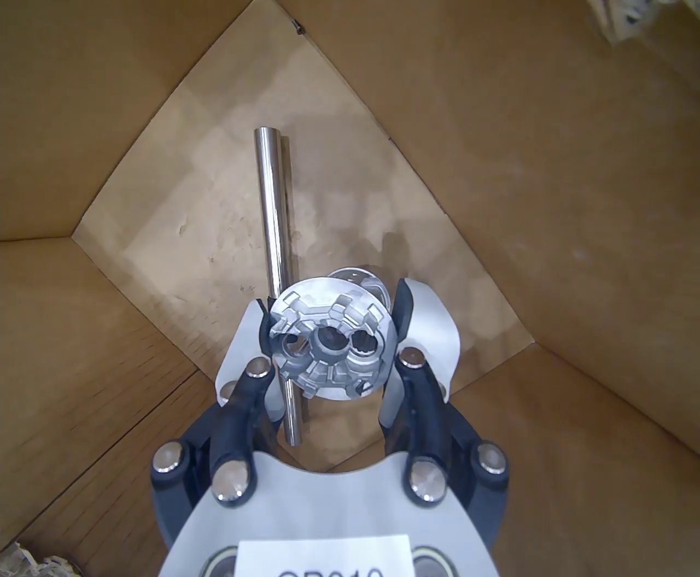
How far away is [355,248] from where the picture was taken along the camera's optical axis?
188mm

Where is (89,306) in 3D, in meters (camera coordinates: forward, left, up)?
(0.177, 0.169, -0.010)

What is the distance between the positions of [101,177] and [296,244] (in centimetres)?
14.1

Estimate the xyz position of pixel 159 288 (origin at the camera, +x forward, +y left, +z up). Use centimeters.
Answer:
(20.8, 14.0, 0.2)

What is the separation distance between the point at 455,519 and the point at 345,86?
0.678ft

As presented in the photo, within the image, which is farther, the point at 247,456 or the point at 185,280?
the point at 185,280

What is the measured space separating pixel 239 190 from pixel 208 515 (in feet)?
0.58

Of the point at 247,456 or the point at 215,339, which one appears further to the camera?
the point at 215,339

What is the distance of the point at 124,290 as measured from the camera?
0.20 m

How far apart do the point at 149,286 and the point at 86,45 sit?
15.4cm

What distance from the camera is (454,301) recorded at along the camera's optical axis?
19.2 cm

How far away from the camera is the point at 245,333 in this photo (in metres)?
0.10

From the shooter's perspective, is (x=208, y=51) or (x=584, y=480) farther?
(x=208, y=51)

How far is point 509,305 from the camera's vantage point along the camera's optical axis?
18.9 centimetres

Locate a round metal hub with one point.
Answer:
[333,349]

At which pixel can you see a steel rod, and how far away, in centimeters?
(272,208), 16.5 centimeters

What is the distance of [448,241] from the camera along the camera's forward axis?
0.590 feet

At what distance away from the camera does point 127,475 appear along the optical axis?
0.457 feet

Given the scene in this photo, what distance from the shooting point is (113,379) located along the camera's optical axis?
16.3cm
